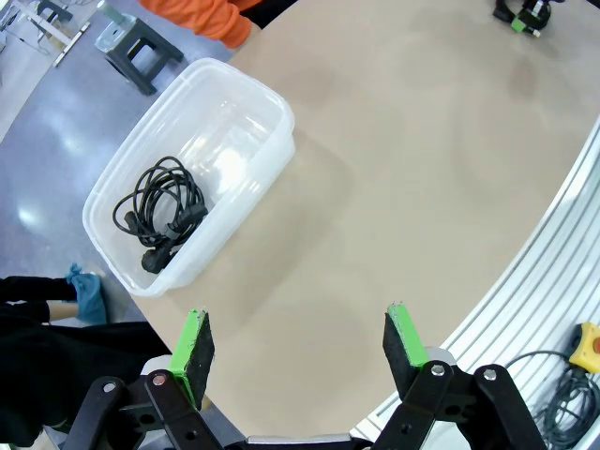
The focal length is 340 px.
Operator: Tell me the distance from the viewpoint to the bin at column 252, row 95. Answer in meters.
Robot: 0.453 meters or so.
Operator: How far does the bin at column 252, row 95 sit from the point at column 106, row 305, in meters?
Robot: Approximately 1.646 meters.
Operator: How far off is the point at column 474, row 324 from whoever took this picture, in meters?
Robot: The depth is 0.542 meters.
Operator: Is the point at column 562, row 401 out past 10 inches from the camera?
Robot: Yes
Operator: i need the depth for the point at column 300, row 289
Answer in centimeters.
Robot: It's 48.5 centimeters away.
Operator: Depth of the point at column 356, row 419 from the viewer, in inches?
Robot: About 17.0 inches.
